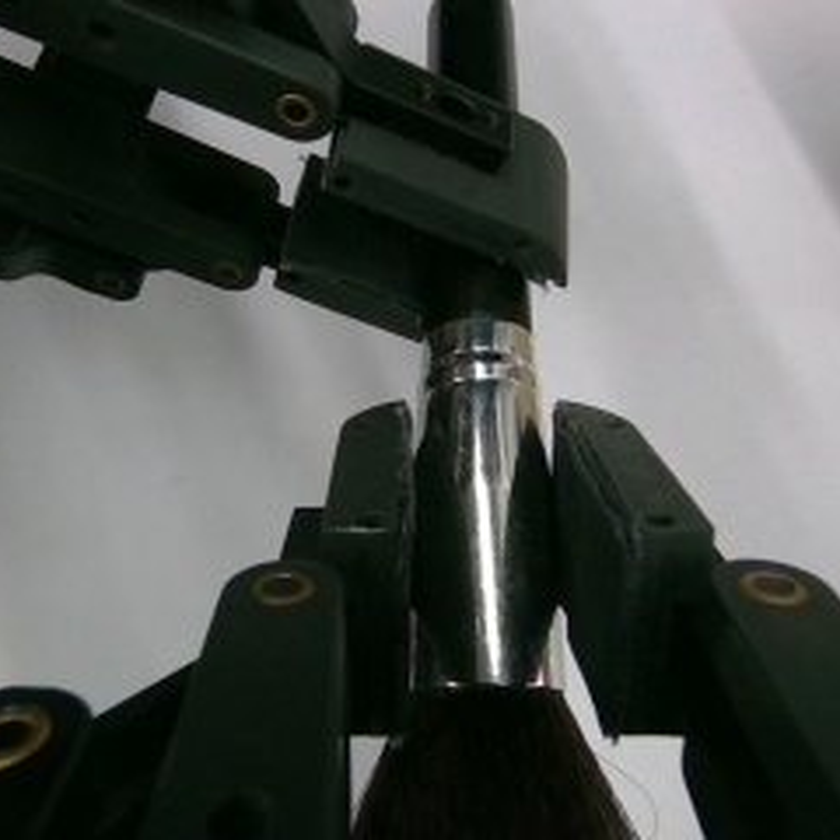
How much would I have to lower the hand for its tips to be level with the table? The drop is 0.094 m.
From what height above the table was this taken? The camera is at 0.206 m.
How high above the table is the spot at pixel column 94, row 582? Its height is 0.000 m.
